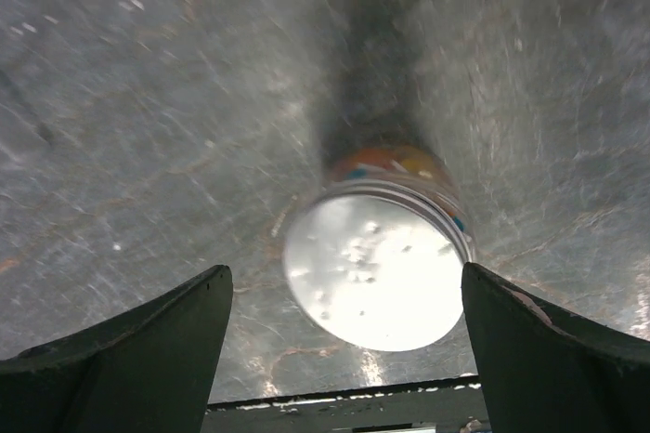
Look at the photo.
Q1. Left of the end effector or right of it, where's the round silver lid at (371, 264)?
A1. right

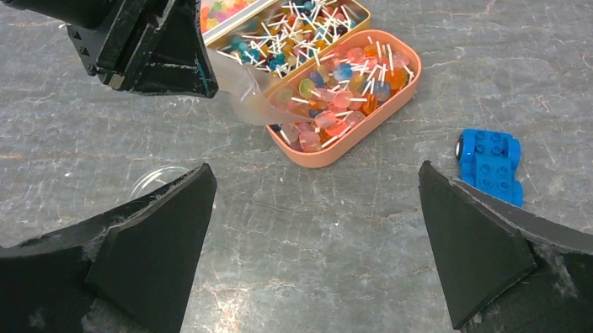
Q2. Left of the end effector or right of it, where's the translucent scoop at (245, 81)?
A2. left

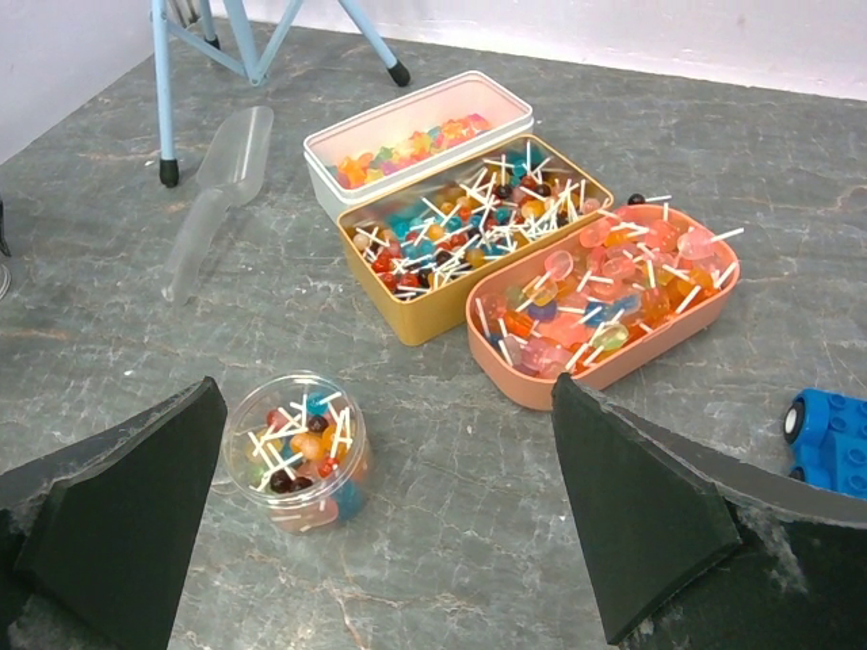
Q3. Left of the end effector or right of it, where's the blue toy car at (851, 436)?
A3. right

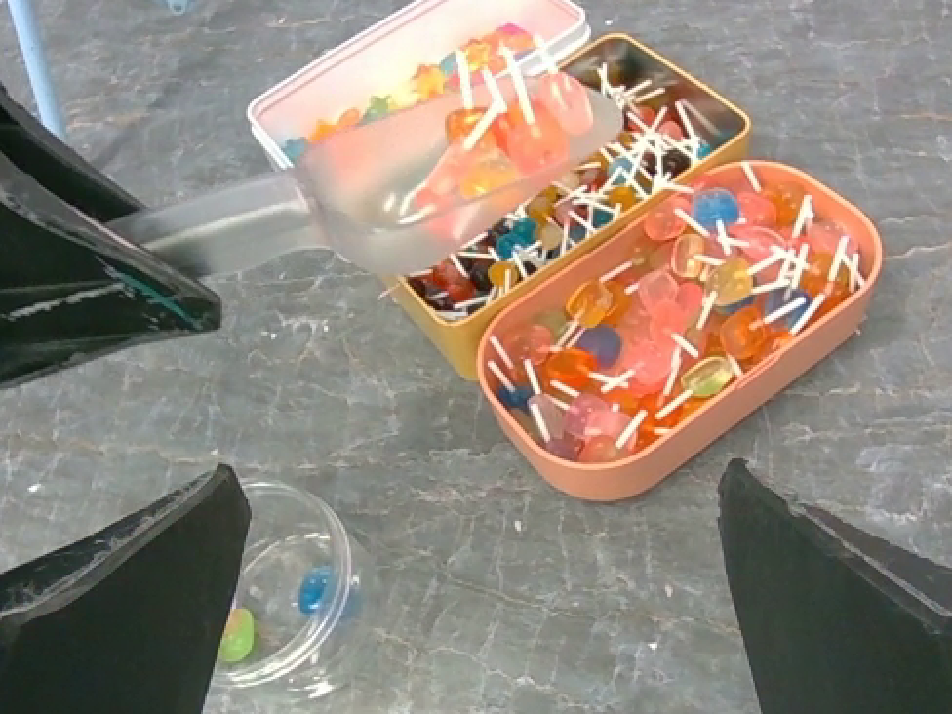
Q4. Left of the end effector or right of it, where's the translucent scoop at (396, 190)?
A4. left

